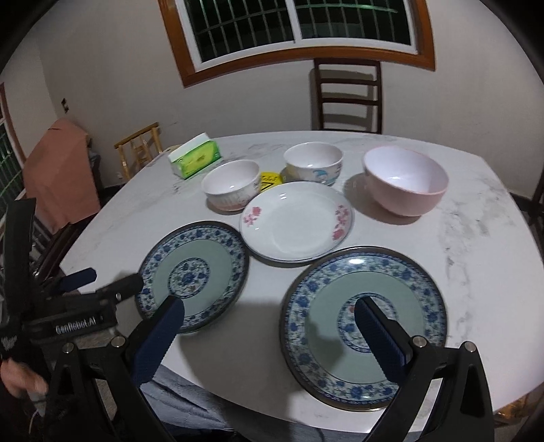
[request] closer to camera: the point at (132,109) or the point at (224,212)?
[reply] point at (224,212)
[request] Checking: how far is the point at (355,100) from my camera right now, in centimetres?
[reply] 81.9
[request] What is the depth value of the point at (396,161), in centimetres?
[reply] 31.5
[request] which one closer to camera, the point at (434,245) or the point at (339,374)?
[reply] point at (339,374)
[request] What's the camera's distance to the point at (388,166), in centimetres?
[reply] 32.3
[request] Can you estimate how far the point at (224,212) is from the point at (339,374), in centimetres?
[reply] 33.1
